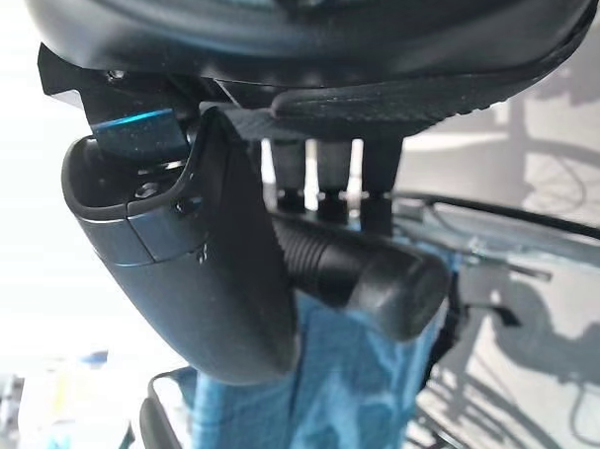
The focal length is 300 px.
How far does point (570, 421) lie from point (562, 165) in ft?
1.767

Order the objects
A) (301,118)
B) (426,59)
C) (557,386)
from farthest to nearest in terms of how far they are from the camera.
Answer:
(557,386) > (301,118) > (426,59)

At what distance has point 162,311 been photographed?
0.065 metres

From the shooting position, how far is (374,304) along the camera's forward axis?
8.8cm

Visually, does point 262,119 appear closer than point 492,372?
Yes

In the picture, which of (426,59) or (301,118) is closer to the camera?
(426,59)

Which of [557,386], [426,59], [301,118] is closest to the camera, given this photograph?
[426,59]

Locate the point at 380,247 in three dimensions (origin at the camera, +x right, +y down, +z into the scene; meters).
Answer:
(0.026, 0.008, 0.098)

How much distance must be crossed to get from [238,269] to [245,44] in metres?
0.042

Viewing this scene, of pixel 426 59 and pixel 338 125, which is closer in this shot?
pixel 426 59

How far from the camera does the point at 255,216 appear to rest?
0.234 ft

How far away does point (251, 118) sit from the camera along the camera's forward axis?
81 millimetres

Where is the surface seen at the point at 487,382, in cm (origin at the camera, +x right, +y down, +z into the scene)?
(45.5, 38.4, 71.0)

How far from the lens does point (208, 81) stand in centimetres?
6.1

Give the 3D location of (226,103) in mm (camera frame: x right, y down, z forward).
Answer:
(-17, -28, 69)

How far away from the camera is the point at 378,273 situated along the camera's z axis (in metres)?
0.090

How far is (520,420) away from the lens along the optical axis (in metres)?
0.645

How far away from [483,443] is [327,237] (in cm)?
89.3

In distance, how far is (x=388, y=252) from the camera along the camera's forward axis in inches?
3.74

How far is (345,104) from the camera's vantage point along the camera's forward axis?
69 millimetres

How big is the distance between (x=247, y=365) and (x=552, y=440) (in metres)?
0.852

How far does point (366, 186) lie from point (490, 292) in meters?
0.767

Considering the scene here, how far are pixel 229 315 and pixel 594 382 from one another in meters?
0.823
